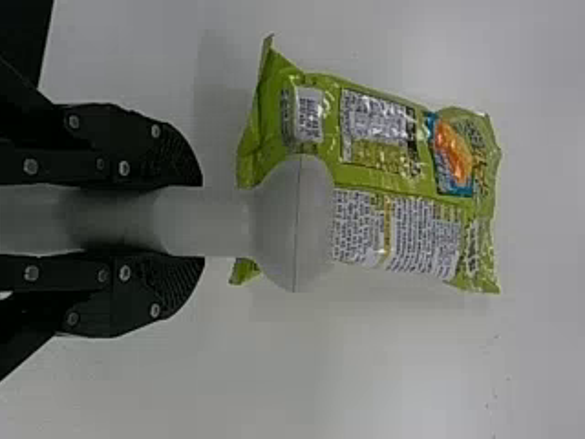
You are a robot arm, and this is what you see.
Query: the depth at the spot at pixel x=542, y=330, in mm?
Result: Roughly 376 mm.
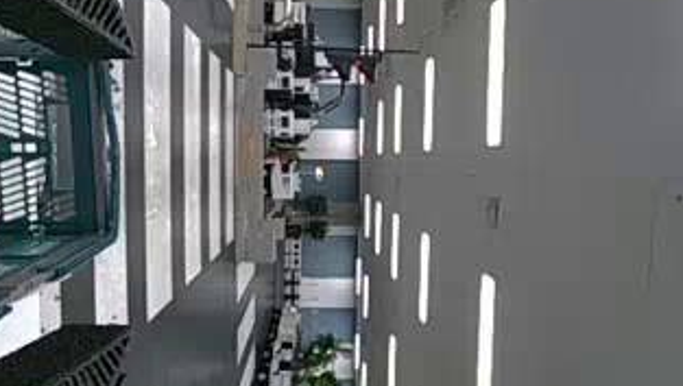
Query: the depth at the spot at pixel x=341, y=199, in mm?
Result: Roughly 14143 mm.
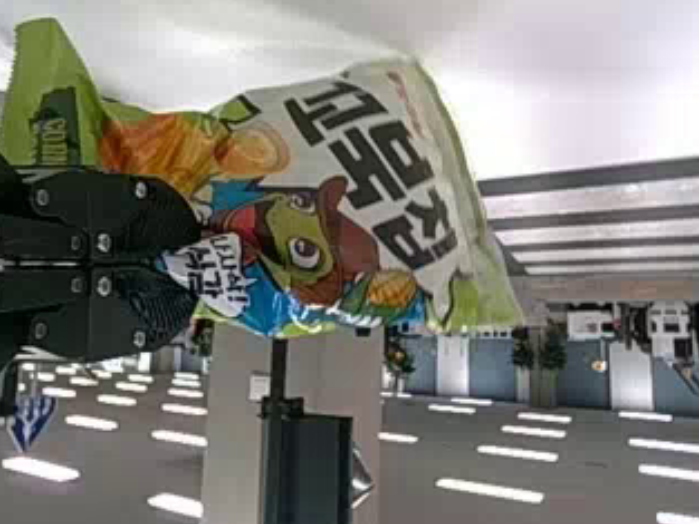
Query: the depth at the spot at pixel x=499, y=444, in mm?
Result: Roughly 8306 mm.
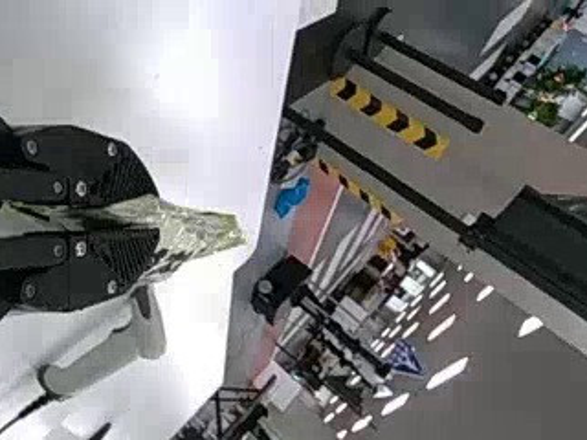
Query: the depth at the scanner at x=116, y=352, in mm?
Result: Roughly 485 mm.
